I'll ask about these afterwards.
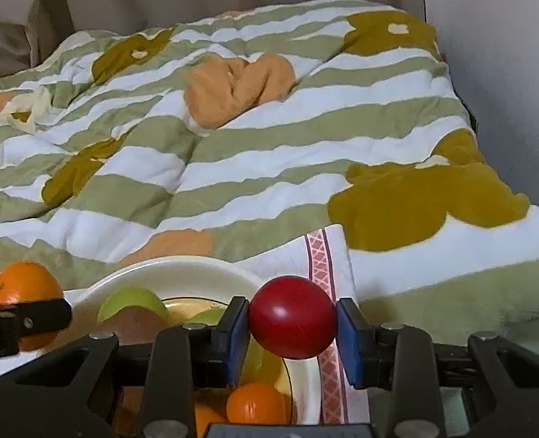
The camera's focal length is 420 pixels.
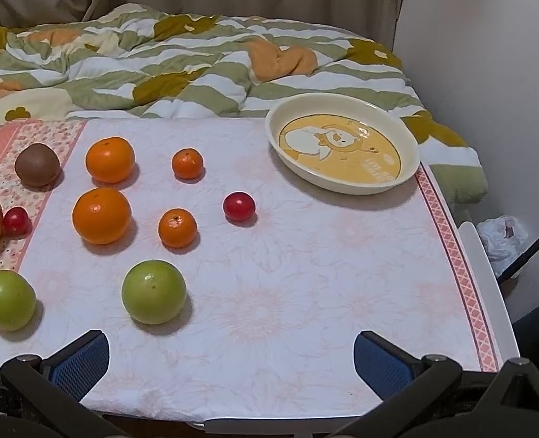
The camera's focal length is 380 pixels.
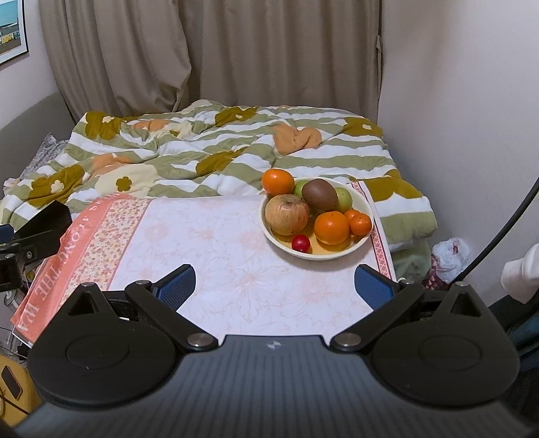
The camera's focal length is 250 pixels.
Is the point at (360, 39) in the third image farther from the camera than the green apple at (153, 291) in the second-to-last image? yes
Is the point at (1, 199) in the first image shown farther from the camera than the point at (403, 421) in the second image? yes
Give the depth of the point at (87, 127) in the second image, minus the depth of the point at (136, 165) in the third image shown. -0.398 m
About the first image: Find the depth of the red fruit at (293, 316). approx. 0.125 m
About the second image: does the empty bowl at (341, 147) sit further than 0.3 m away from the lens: yes
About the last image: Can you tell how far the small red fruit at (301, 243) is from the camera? approx. 0.381 m
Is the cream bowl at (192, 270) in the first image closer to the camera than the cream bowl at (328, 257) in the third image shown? yes
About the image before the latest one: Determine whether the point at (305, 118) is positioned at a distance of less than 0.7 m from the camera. yes
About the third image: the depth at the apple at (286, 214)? approx. 0.381 m
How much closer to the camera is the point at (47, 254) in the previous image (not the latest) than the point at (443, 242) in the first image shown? 0.055 m
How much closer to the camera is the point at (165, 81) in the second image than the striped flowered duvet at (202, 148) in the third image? 0.158 m
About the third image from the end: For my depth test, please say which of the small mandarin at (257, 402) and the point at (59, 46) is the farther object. the point at (59, 46)
